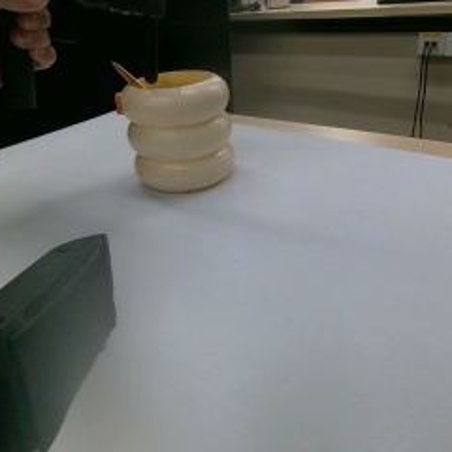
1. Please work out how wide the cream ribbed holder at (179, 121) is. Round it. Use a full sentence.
A grasp on the cream ribbed holder at (179, 121) requires a jaw opening of about 4 inches.
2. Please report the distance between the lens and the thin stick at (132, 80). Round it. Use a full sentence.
Looking through the camera, the thin stick at (132, 80) is about 15 inches away.
